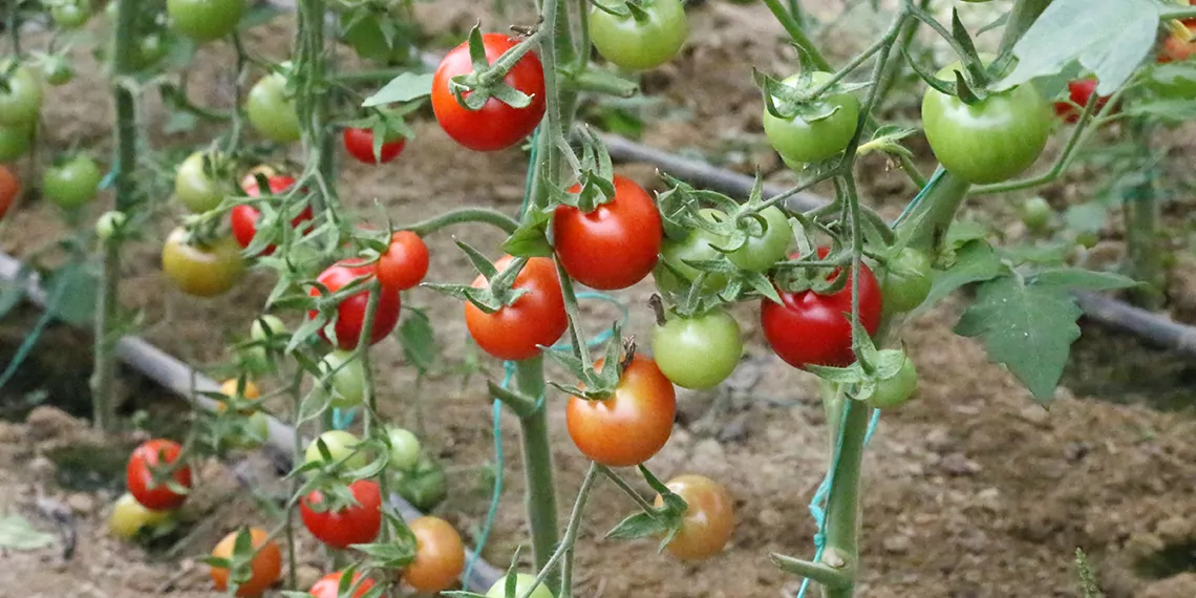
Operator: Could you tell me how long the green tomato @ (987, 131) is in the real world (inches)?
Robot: 1.7 inches.
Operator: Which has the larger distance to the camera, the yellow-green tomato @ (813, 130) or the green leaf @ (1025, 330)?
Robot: The green leaf.
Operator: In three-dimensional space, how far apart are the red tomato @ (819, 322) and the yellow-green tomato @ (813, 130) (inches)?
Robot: 2.9 inches.
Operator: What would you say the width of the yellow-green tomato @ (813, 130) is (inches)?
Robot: 1.4 inches.
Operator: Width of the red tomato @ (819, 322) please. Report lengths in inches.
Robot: 1.8 inches.
